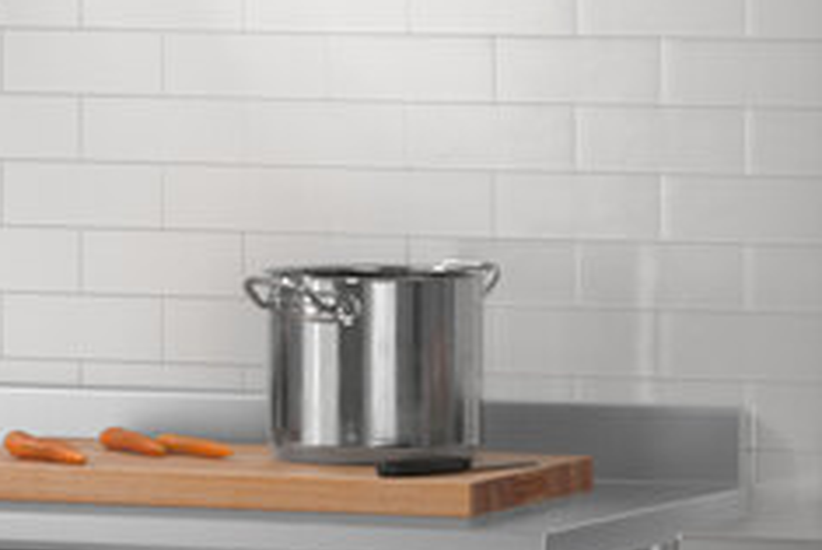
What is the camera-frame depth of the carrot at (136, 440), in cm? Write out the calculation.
Opposite edges: (98, 436), (166, 449)
Real size across the view ≈ 9.1 cm
Size in pixels = √((166 - 98)² + (449 - 436)²) = 69 px
Focal length ≈ 6600 px
Depth = focal length × real size / size in pixels = 6600 × 9.1 / 69 = 870.4 cm
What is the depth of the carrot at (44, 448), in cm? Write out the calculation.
Opposite edges: (2, 441), (86, 458)
Real size across the view ≈ 11.3 cm
Size in pixels = √((86 - 2)² + (458 - 441)²) = 86 px
Depth = focal length × real size / size in pixels = 6600 × 11.3 / 86 = 867.2 cm
